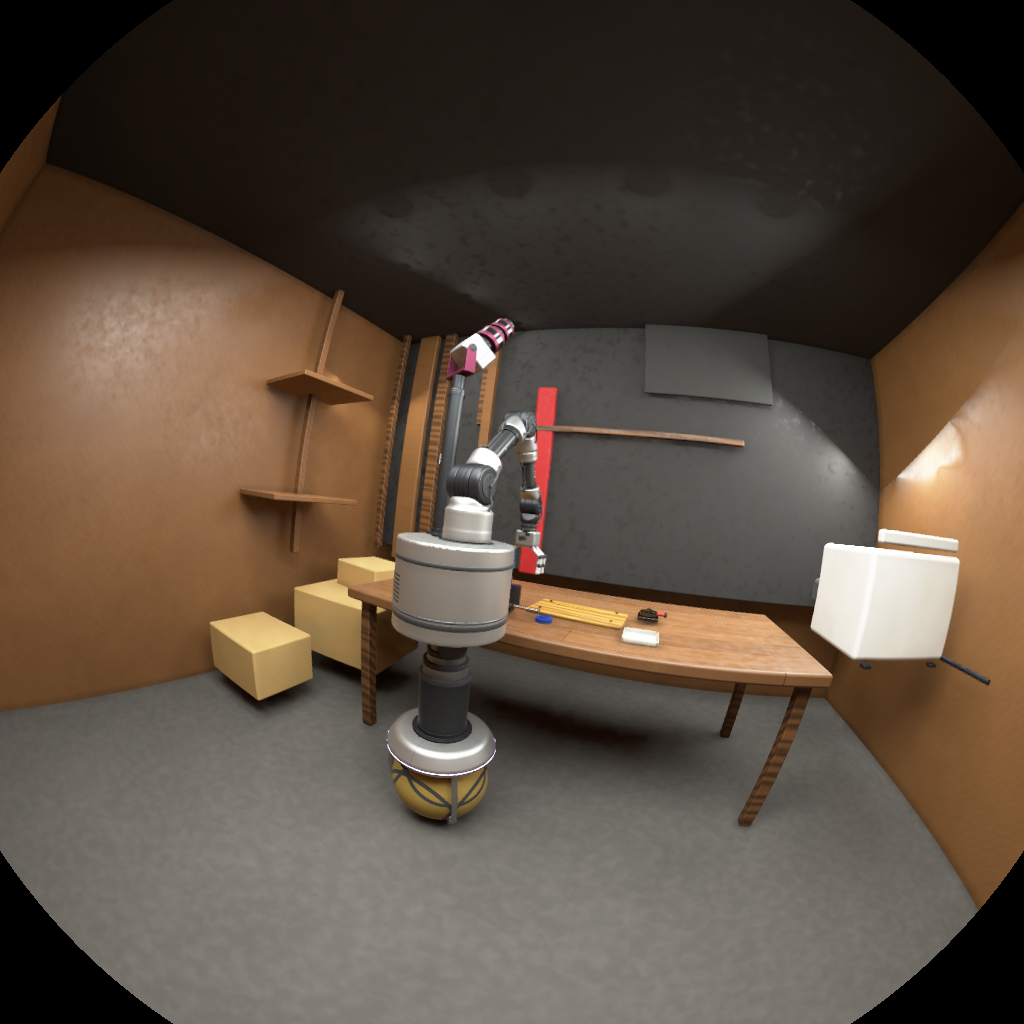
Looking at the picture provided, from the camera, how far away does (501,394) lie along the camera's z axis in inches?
100.57

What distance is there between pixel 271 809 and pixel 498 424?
252.7cm

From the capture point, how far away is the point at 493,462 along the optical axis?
3.509 feet

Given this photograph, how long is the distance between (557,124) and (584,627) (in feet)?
6.051

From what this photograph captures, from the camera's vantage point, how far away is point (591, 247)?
1463 millimetres

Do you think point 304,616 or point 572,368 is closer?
point 304,616

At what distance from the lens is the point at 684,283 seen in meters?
1.586

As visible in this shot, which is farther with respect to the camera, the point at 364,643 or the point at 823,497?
the point at 823,497

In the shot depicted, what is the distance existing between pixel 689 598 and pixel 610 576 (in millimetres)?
619

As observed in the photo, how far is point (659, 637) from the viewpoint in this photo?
1244 millimetres

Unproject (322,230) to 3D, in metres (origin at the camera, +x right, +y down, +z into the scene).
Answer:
(-0.973, -1.446, 1.336)

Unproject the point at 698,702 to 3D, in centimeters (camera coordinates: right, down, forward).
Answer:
(123.3, 125.9, 200.8)

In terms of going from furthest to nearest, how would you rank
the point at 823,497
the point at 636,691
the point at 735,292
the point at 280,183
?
1. the point at 636,691
2. the point at 823,497
3. the point at 735,292
4. the point at 280,183

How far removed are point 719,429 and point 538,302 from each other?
1384mm

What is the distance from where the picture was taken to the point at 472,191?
1.146 m

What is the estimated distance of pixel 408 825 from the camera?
0.928m

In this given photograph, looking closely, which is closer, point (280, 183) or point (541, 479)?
point (280, 183)

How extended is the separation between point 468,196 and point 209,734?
2610 millimetres

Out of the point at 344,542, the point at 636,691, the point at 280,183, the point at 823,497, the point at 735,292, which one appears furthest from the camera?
the point at 344,542

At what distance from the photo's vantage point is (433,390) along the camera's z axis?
9.104 ft

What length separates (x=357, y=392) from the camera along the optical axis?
1968mm

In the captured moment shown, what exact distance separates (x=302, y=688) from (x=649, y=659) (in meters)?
1.816

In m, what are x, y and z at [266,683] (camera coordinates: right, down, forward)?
(-1.130, 0.789, 1.315)
